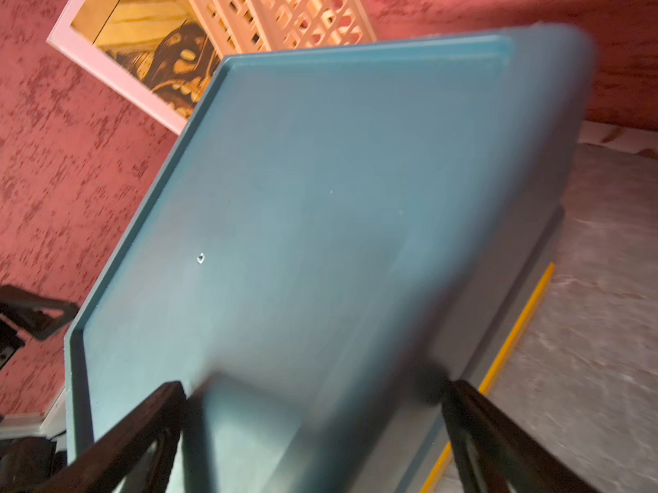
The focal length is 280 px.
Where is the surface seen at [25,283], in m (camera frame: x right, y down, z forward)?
(-0.640, 0.073, 0.538)

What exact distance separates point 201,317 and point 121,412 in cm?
5.5

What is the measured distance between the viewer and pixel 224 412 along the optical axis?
85mm

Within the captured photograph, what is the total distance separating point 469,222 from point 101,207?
0.73 meters

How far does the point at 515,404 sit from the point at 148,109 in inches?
21.11

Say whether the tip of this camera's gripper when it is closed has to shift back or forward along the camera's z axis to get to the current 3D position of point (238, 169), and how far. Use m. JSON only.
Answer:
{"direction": "forward", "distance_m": 0.041}

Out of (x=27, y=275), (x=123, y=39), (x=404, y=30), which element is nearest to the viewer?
(x=404, y=30)

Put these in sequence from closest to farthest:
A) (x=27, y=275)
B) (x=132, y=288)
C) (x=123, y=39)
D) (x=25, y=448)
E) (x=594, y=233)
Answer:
(x=132, y=288) → (x=594, y=233) → (x=123, y=39) → (x=25, y=448) → (x=27, y=275)

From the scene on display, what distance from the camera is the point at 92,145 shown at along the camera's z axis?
512 mm

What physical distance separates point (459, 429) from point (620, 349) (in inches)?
7.70

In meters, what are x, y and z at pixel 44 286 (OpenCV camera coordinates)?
(-0.623, 0.083, 0.562)

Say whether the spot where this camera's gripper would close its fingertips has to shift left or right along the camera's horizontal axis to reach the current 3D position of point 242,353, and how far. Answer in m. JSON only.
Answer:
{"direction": "left", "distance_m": 0.023}

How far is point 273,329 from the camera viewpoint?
89 mm

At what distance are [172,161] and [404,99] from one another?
15.0 cm

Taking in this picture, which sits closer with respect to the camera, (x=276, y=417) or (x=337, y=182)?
(x=276, y=417)

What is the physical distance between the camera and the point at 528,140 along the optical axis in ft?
0.23

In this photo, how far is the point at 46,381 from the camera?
0.65 metres

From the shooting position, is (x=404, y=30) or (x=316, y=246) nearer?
(x=316, y=246)

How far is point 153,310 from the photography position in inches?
5.16

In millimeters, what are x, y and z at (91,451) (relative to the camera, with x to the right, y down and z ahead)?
(-56, 45, 62)

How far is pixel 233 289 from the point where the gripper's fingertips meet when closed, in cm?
4.7

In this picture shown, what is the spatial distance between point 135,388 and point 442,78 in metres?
0.17

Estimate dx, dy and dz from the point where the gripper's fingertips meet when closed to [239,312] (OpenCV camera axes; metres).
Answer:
(-0.027, -0.026, 0.004)

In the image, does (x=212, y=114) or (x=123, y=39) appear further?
(x=123, y=39)

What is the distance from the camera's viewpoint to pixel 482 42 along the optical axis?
0.09 meters

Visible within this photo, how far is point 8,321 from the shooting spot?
264mm

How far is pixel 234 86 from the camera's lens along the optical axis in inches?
6.73
